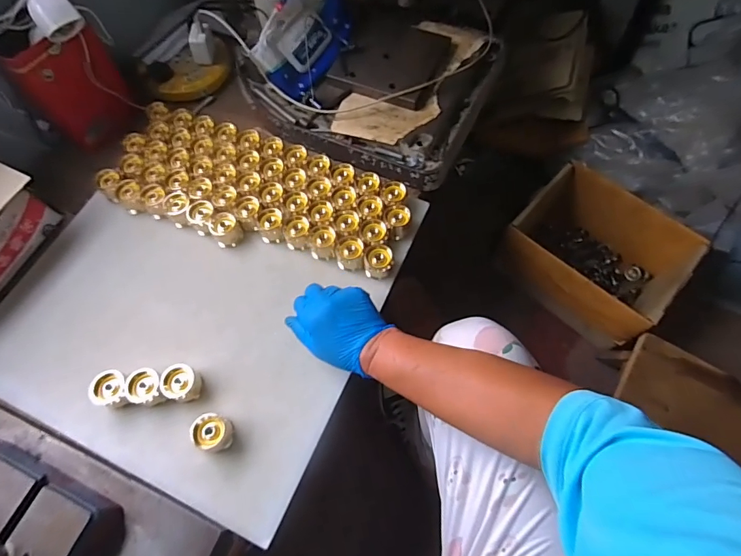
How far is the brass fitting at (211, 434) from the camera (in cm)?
51.7
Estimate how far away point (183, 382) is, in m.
0.524
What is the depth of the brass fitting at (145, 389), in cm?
54.2
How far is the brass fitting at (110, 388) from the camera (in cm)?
54.0
